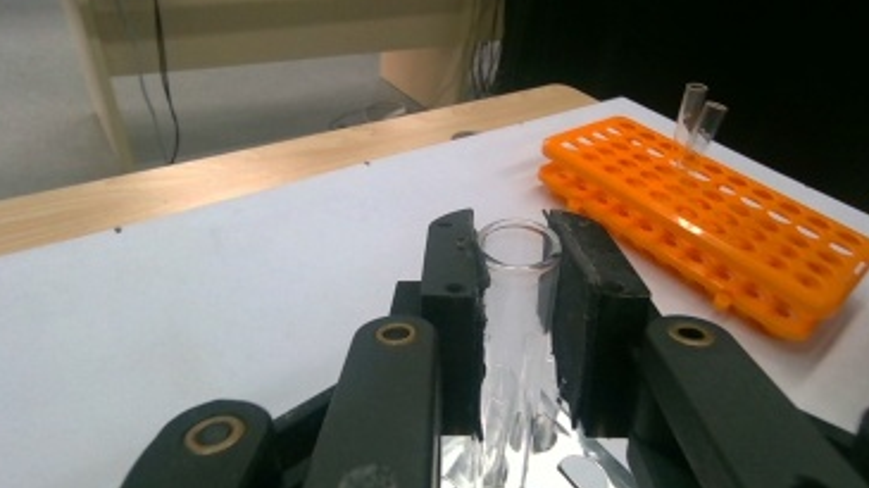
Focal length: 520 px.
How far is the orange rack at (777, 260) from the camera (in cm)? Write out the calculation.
Physical size: about 23.6 cm
Edge pixels: (544, 148), (844, 298)
Apparent size = sqrt((844 - 544)^2 + (298 - 148)^2) = 335 px
Depth = focal length * physical size / apparent size = 520 * 23.6 / 335 = 36.6 cm
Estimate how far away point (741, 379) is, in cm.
6.4
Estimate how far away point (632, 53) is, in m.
1.342
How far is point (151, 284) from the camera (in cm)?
31.7
